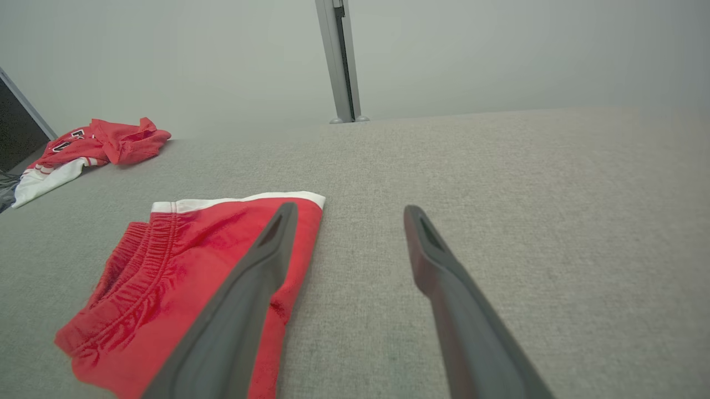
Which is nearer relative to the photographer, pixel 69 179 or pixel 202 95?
pixel 69 179

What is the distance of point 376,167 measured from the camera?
0.980 feet

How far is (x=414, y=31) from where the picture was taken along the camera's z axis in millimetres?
558

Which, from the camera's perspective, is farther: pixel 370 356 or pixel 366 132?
pixel 366 132

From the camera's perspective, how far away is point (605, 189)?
9.01 inches

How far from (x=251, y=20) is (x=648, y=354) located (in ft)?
2.481

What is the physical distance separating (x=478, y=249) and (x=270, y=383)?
16.2 centimetres

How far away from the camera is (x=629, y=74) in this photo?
532 mm

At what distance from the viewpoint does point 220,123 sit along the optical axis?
771mm

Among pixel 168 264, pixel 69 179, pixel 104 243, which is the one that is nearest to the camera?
pixel 168 264

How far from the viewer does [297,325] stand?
7.07 inches

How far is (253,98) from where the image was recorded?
2.313ft

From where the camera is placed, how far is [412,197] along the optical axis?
0.251m

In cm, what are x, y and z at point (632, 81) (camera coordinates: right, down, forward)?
(58.5, -24.1, 53.9)

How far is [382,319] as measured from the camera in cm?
17.4

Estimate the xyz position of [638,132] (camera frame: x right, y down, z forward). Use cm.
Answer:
(32.5, -7.3, 29.5)

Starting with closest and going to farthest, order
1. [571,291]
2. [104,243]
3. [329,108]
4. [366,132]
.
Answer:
[571,291] < [104,243] < [366,132] < [329,108]

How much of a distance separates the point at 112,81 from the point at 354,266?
920 millimetres

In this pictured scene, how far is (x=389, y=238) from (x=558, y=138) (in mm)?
242

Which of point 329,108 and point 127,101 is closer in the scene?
point 329,108

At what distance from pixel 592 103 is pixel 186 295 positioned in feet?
2.646

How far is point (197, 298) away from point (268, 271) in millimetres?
126

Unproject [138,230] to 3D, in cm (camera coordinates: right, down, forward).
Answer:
(-17.4, 2.8, 21.6)
